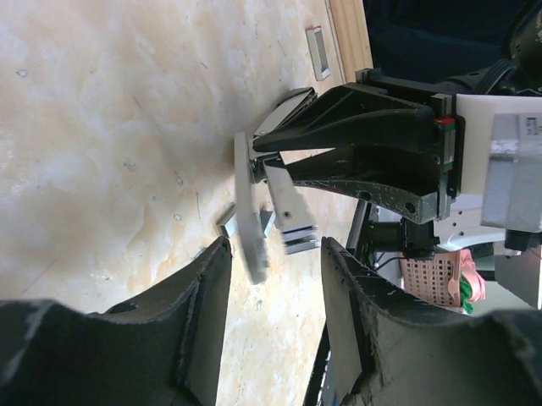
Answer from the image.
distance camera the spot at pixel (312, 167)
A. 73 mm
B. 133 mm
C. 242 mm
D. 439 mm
C. 242 mm

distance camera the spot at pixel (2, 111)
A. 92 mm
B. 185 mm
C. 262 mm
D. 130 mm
D. 130 mm

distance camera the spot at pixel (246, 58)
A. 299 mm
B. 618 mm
A. 299 mm

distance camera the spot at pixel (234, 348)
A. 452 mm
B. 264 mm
B. 264 mm

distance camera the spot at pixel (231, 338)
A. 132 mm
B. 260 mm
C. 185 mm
B. 260 mm

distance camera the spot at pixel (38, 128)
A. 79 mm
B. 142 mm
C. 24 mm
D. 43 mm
B. 142 mm

